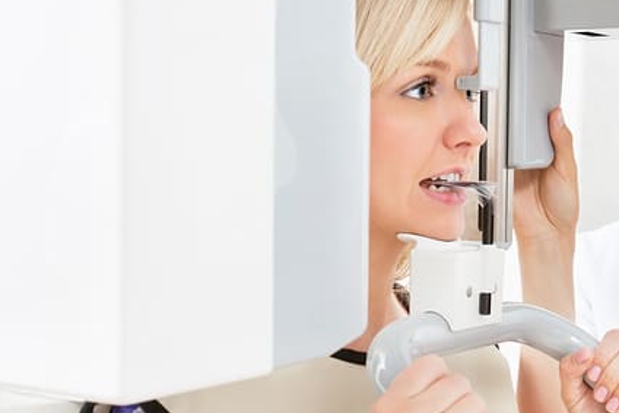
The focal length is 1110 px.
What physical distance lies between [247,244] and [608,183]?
1.19 m

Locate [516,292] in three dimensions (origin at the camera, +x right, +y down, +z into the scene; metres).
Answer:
(0.26, 0.11, 1.37)

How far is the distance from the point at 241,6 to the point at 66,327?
0.14 metres

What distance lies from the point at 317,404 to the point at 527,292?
0.42 m

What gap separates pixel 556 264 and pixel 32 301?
84 cm

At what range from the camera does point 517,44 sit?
0.88 meters

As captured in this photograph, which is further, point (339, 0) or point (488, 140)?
point (488, 140)

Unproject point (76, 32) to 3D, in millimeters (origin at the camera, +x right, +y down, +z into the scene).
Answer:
(-82, -62, 410)

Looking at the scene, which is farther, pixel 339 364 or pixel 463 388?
pixel 339 364

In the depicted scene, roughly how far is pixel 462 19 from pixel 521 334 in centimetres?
26

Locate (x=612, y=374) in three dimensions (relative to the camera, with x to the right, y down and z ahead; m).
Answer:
(0.24, 0.13, 0.85)

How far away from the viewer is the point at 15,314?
436 mm

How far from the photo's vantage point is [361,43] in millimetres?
866

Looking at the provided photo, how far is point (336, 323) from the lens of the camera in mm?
514

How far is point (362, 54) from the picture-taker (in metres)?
0.86

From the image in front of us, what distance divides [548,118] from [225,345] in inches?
22.8

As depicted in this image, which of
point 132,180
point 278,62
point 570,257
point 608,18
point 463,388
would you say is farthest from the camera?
point 570,257

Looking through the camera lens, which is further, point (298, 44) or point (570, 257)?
point (570, 257)

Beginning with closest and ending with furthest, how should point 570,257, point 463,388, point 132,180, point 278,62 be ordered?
point 132,180, point 278,62, point 463,388, point 570,257

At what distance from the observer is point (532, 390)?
1233 millimetres

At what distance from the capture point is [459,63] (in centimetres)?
88

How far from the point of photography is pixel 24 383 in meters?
0.44

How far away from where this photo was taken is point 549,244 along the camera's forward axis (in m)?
1.18
